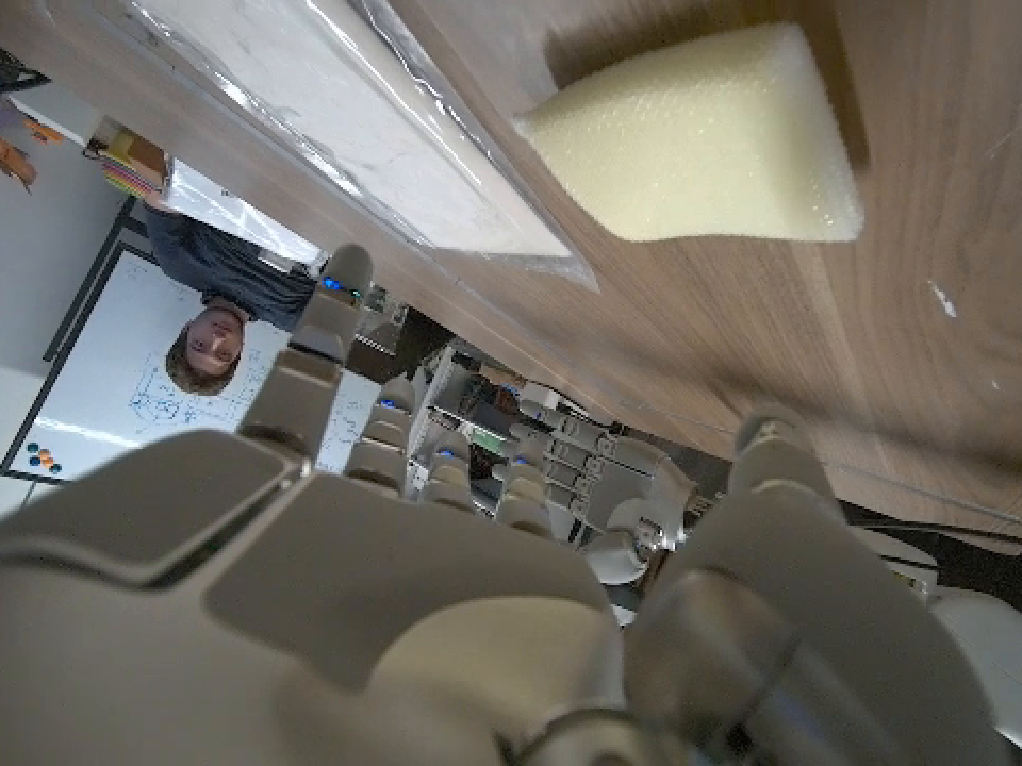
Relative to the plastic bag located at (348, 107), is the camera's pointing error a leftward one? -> No
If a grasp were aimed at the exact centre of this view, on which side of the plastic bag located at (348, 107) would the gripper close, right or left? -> Right
